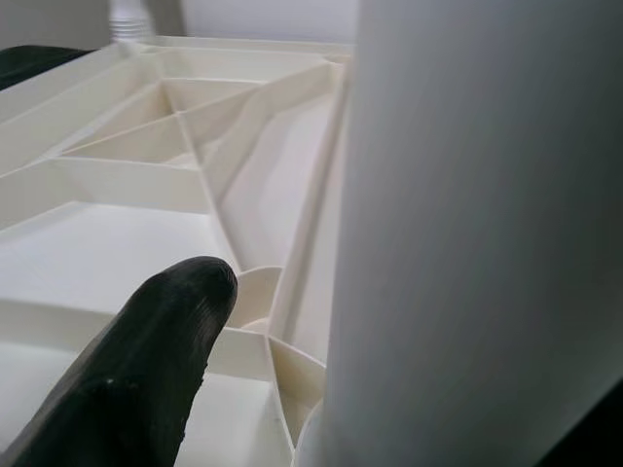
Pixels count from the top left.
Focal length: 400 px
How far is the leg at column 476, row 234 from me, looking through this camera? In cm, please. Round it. The depth is 7 centimetres.
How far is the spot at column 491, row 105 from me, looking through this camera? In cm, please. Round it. The depth is 6 centimetres.
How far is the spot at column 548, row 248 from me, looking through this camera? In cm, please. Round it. The depth is 6 centimetres.
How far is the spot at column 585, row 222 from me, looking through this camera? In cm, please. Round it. The depth is 6 centimetres.
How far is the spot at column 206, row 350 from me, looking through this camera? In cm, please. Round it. The depth is 8 centimetres.
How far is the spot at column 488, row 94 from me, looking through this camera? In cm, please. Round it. The depth is 6 centimetres.
